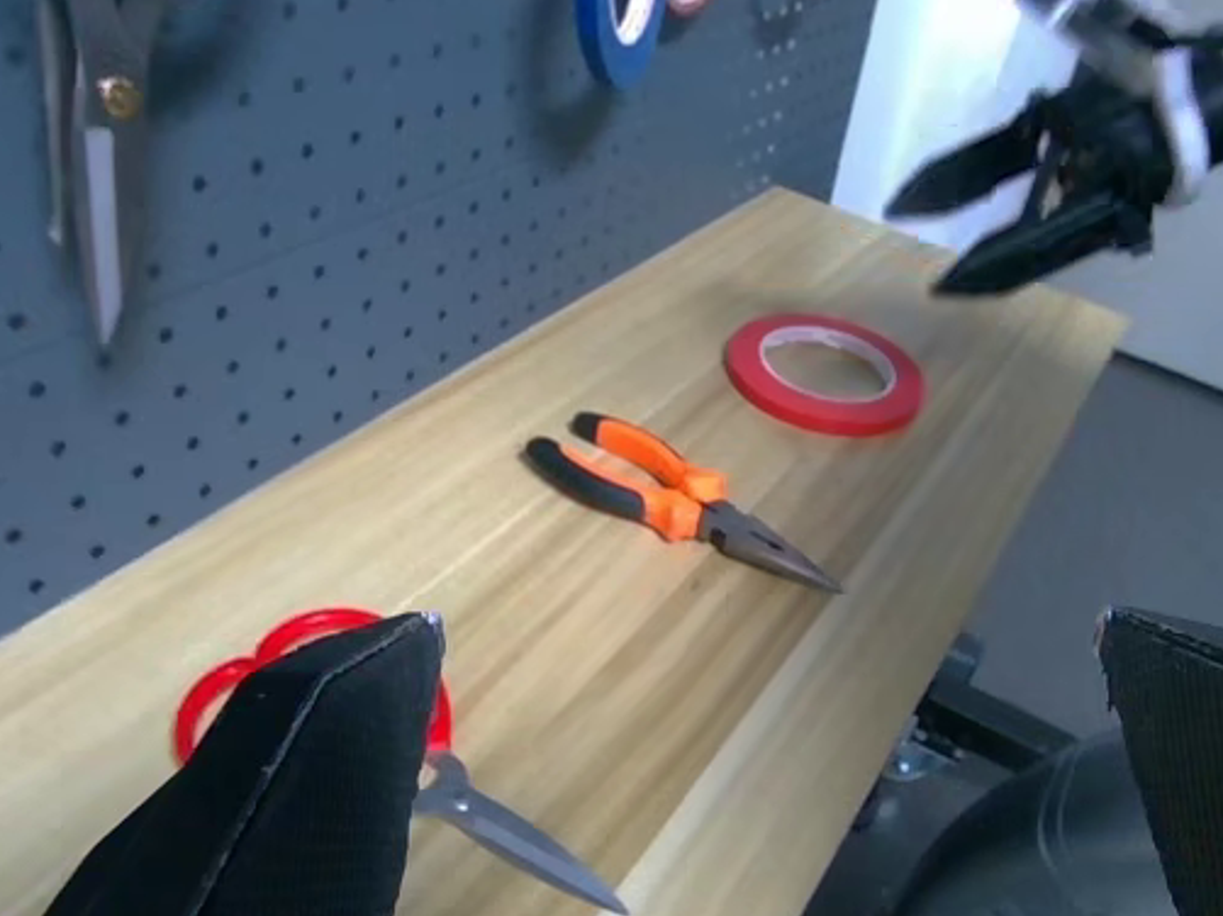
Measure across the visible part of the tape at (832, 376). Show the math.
Physical size ≈ 11.1 cm
Endpoints: (727, 355), (921, 394)
Apparent size = sqrt((921 - 727)^2 + (394 - 355)^2) = 198 px
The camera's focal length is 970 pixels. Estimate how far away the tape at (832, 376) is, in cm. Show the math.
Depth = focal length * physical size / apparent size = 970 * 11.1 / 198 = 54.4 cm
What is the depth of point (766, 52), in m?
0.643
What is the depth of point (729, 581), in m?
0.416
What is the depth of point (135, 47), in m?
0.254
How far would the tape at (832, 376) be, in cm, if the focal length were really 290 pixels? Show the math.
Depth = focal length * physical size / apparent size = 290 * 11.1 / 198 = 16.3 cm
